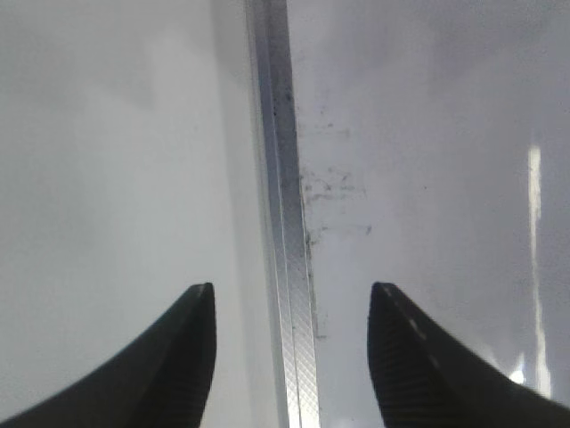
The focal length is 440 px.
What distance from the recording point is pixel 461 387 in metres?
0.072

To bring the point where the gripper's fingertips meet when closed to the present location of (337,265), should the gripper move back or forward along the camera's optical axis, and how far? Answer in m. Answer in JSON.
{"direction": "forward", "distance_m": 0.094}

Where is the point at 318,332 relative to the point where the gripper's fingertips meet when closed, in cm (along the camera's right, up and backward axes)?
(1.4, -3.0, -9.5)

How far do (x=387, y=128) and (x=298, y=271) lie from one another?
0.081 meters

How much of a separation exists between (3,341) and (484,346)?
23.5cm

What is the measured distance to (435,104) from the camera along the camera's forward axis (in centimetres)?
21.6

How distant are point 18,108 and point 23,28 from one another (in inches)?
1.28

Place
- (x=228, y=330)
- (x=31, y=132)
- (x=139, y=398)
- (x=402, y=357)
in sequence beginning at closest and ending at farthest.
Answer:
(x=139, y=398) → (x=402, y=357) → (x=31, y=132) → (x=228, y=330)

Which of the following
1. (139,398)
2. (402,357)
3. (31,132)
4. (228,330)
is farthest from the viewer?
(228,330)

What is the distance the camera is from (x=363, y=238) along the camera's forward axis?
8.47 inches

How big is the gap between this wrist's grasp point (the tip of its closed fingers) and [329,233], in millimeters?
95

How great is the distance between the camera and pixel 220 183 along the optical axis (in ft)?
0.669

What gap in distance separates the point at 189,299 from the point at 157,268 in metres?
0.104

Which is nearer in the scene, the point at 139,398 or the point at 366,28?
the point at 139,398

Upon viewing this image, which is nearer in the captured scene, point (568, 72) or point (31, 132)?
point (31, 132)

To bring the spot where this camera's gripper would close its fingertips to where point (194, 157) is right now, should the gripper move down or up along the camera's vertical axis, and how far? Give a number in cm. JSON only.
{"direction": "up", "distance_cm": 5.5}

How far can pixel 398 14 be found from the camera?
208 millimetres

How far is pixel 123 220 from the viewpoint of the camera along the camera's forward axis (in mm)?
197

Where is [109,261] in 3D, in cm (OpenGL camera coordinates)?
(-7.9, -2.8, -19.8)

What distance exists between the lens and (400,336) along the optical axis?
9.3 centimetres

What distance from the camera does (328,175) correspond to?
0.682ft

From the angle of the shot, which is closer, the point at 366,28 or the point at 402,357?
the point at 402,357

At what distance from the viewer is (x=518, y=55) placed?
0.733 feet

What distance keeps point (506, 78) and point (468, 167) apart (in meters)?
0.049

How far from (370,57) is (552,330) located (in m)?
0.181

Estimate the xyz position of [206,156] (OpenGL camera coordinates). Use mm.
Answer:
(-36, 20, -201)

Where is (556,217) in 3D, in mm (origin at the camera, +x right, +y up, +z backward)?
(146, -10, -238)
